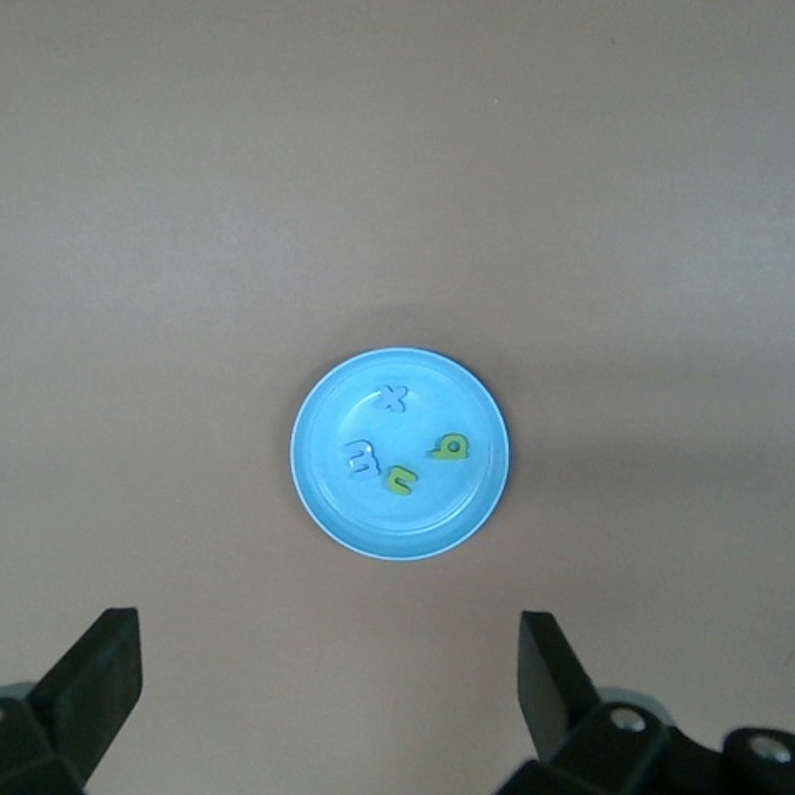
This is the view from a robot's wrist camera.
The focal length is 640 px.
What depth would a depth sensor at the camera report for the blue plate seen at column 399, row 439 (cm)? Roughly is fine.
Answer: Approximately 61 cm.
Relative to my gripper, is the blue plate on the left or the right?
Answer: Right.
